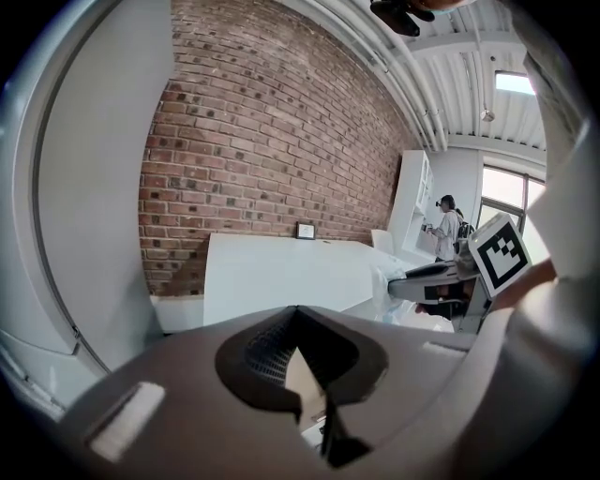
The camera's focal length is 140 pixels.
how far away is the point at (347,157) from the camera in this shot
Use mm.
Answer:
996 millimeters.
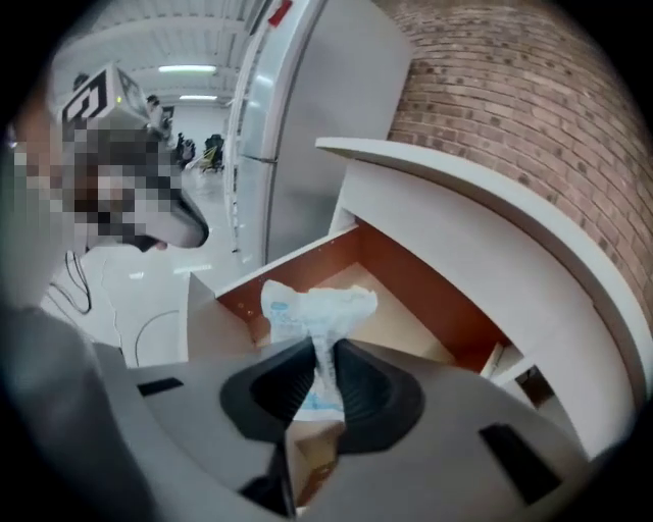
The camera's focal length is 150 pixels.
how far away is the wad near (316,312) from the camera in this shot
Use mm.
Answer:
108 millimeters.
